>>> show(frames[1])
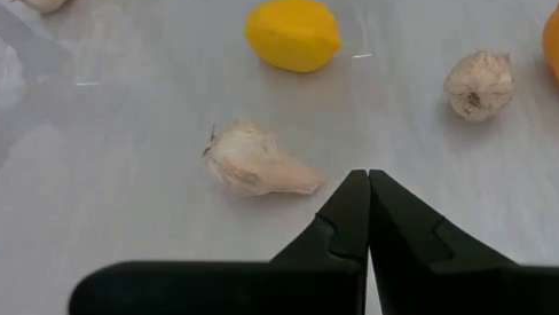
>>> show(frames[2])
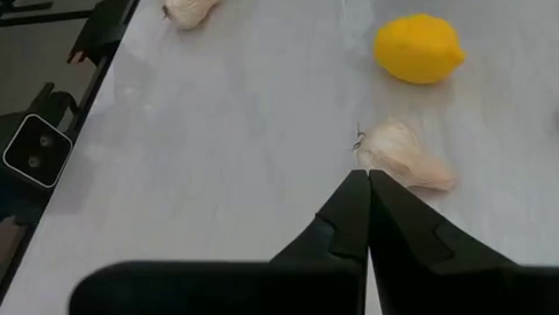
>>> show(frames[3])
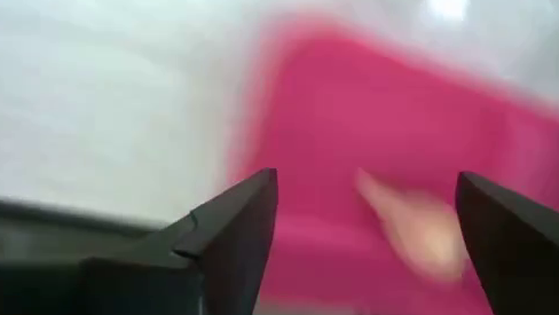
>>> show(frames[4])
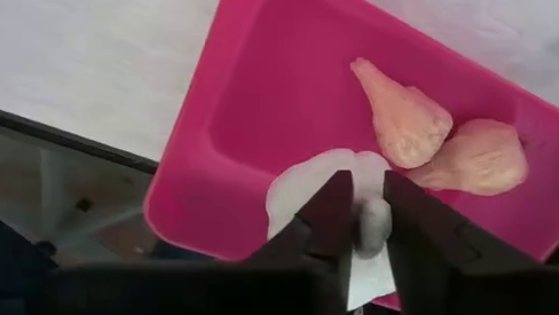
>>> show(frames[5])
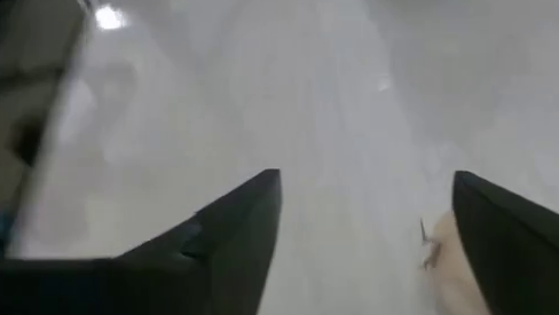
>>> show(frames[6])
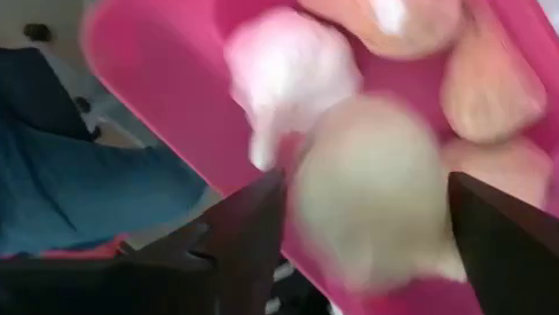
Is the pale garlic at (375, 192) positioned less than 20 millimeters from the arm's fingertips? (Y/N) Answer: Y
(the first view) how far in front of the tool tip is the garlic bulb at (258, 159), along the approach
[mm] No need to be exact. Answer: About 83 millimeters
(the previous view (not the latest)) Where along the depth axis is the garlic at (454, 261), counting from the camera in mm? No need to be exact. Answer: About 132 millimeters
